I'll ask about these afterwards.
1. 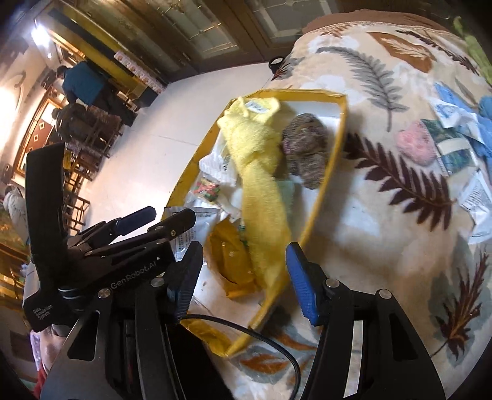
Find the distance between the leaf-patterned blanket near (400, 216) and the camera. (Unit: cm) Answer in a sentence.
The distance from the camera to the leaf-patterned blanket near (400, 216) is 13.6 cm.
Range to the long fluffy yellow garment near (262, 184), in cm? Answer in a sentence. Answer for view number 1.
The image puts the long fluffy yellow garment near (262, 184) at a depth of 17.2 cm.
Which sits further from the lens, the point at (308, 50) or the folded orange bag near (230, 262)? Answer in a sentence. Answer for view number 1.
Of the two, the folded orange bag near (230, 262) and the point at (308, 50), the farther is the point at (308, 50).
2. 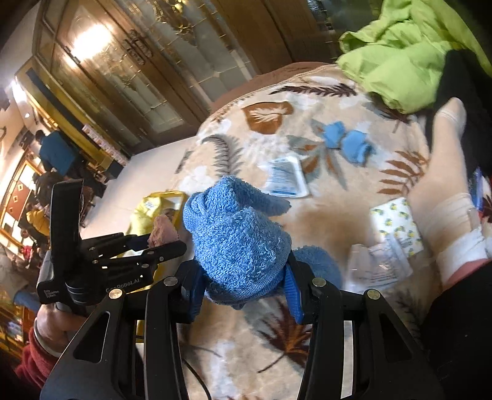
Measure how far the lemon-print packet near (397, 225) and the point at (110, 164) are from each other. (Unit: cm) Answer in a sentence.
The segment joining the lemon-print packet near (397, 225) and the point at (110, 164) has a length of 290.1 cm.
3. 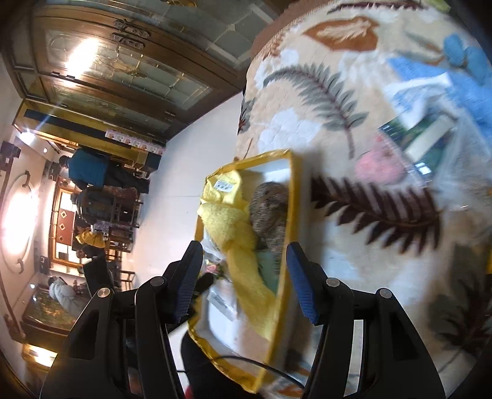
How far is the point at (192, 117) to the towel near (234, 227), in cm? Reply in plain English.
Straight-line distance, the point at (192, 117) to the towel near (234, 227): 175.0 cm.
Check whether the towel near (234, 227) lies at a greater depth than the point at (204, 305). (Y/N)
N
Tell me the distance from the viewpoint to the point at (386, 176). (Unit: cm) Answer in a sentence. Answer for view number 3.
The estimated depth of the point at (386, 176) from the camera is 12.5 cm.
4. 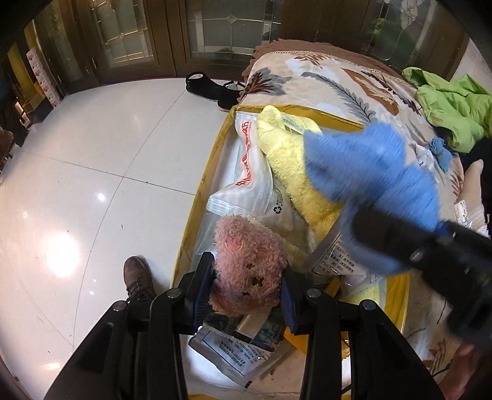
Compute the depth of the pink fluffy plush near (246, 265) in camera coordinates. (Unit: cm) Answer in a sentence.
The image puts the pink fluffy plush near (246, 265) at a depth of 9.4 cm.
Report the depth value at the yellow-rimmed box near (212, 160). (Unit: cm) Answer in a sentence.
The yellow-rimmed box near (212, 160) appears at a camera distance of 16.4 cm.
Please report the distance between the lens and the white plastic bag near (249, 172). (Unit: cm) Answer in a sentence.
The z-distance from the camera to the white plastic bag near (249, 172) is 15.5 cm.
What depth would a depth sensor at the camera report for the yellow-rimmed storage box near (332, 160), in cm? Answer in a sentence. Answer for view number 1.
The yellow-rimmed storage box near (332, 160) lies at roughly 14.4 cm from the camera.
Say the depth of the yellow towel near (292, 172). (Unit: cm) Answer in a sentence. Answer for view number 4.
The yellow towel near (292, 172) is at a depth of 13.8 cm.
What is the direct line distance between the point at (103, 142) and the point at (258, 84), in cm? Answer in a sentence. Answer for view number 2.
The 3D distance between the point at (103, 142) and the point at (258, 84) comes to 237.1 cm.
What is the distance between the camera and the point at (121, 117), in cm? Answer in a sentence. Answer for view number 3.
The range from the camera to the point at (121, 117) is 177.0 cm.
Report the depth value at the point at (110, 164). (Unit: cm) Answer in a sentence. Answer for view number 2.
The camera sees the point at (110, 164) at a depth of 214.3 cm.
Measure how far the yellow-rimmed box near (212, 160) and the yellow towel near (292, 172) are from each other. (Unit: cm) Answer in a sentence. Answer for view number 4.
The yellow-rimmed box near (212, 160) and the yellow towel near (292, 172) are 7.1 cm apart.
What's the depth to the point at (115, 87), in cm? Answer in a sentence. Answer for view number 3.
The point at (115, 87) lies at roughly 119.7 cm from the camera.
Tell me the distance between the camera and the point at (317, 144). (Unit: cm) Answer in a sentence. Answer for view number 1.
From the lens, the point at (317, 144) is about 16.7 cm away.
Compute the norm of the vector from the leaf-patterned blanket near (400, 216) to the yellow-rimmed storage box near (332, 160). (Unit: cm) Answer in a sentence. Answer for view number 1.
Between the leaf-patterned blanket near (400, 216) and the yellow-rimmed storage box near (332, 160), the distance is 9.0 cm.
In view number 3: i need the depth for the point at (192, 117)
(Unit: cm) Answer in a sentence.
From the look of it, the point at (192, 117) is 166.6 cm from the camera.
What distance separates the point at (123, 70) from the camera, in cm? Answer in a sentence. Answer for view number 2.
Relative to the camera, the point at (123, 70) sits at a depth of 101.6 cm.
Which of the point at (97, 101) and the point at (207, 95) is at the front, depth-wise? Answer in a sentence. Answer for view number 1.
The nearer to the camera, of the point at (97, 101) and the point at (207, 95), is the point at (207, 95).
